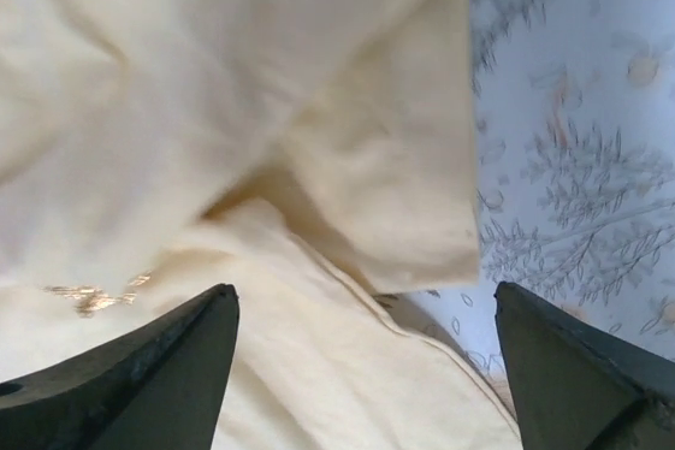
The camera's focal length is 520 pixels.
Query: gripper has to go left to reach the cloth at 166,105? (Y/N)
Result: Y
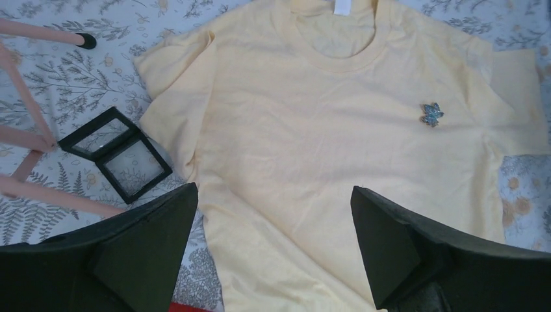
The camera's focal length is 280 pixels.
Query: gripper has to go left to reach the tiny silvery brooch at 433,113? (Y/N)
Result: N
